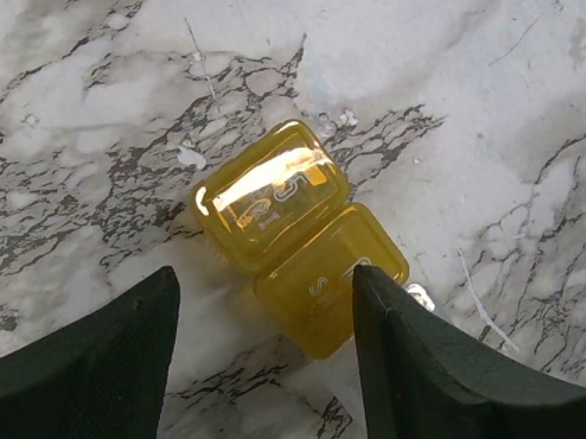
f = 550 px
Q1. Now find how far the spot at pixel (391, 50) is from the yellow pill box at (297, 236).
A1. 9 cm

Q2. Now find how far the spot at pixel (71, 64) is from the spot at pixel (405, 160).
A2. 11 cm

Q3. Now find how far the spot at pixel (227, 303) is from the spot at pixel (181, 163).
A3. 4 cm

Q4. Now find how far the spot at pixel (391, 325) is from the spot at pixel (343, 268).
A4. 5 cm

